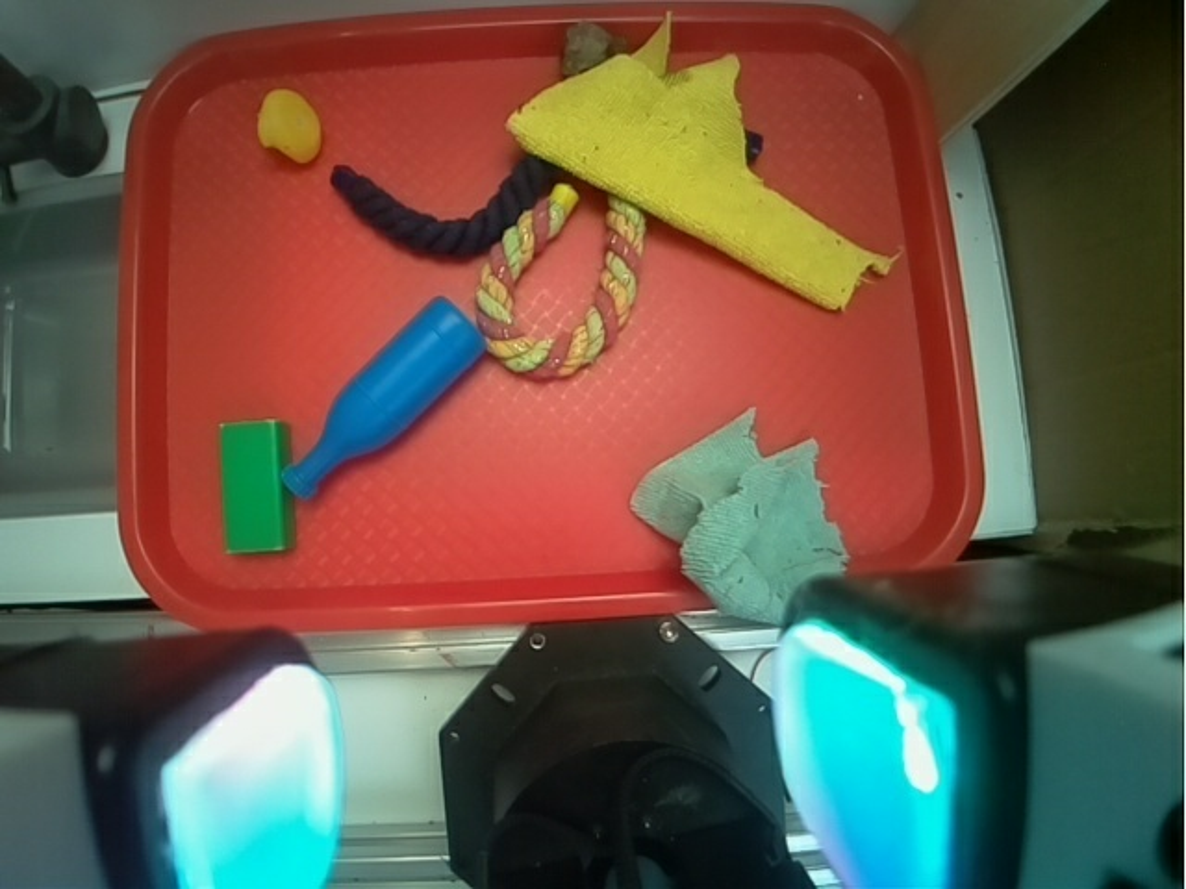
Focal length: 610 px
**Question:** Can I get the width of the duck, in centimeters?
**Answer:** roughly 3.0 cm

**Question:** Guess how far the duck is from the lens. Give it in centimeters.
**Answer:** That's 28.5 cm.

